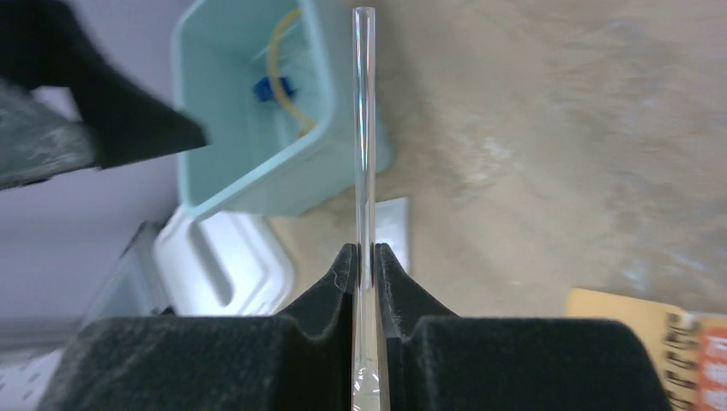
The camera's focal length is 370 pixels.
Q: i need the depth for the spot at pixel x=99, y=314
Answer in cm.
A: 73.2 cm from the camera.
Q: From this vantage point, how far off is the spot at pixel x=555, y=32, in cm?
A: Close to 35.8 cm.
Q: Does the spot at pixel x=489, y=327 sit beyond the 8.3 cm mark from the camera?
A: No.
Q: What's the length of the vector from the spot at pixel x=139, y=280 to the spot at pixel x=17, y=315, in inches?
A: That's roughly 8.8 in.
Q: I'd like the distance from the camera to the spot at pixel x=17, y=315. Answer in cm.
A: It's 66.8 cm away.
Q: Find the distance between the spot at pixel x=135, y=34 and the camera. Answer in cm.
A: Maybe 50.3 cm.
